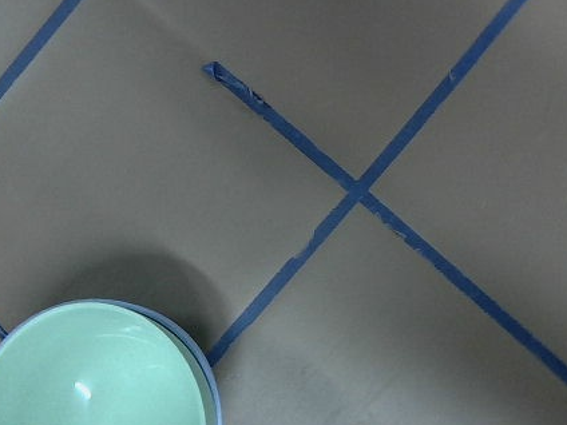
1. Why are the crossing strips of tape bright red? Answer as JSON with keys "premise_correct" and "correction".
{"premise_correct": false, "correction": "The crossing strips are blue, not red."}
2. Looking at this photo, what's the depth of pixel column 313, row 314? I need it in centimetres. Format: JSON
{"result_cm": 42.9}
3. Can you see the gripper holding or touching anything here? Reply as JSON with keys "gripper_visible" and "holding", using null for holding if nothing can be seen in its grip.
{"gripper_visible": false, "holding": null}
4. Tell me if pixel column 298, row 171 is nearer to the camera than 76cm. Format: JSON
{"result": true}
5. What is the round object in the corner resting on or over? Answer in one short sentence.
The round, bowl-like object is over a grey surface marked with strips of tape.
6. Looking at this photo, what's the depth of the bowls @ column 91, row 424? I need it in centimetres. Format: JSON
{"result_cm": 42.1}
